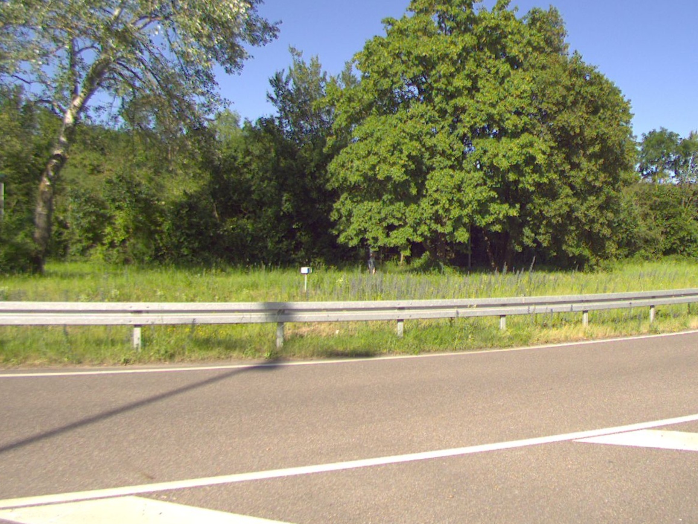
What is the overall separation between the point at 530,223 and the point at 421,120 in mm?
5689

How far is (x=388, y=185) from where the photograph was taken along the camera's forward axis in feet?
68.6

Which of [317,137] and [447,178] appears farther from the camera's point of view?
[317,137]

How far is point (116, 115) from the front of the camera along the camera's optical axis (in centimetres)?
2467

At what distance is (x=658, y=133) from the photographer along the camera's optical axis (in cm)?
4406

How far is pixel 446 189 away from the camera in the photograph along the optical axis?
20133mm

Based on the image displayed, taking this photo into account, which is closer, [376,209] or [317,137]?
[376,209]

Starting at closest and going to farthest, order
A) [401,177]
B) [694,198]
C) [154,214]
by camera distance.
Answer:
[401,177] < [154,214] < [694,198]

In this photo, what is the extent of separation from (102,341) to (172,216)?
2270 cm

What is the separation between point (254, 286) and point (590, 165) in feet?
42.5

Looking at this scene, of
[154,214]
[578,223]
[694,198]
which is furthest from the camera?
[694,198]

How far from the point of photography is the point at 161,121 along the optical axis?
79.1 feet

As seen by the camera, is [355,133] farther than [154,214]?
No

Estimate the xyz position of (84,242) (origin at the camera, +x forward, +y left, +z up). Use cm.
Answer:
(3261, 1339, 98)

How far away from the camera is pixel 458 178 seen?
64.6 feet

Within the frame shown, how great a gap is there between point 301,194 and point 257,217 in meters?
4.30

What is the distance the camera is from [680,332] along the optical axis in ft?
36.0

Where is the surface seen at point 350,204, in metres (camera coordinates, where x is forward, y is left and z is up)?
(21.97, -0.09, 2.01)

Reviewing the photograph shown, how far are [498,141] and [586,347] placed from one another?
11.5 meters

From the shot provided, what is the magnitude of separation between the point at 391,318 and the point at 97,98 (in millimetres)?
18853

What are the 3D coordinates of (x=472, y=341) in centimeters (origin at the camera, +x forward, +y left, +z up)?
(978, -206, -127)

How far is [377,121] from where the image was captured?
68.2ft

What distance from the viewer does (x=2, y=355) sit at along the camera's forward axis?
8.53m
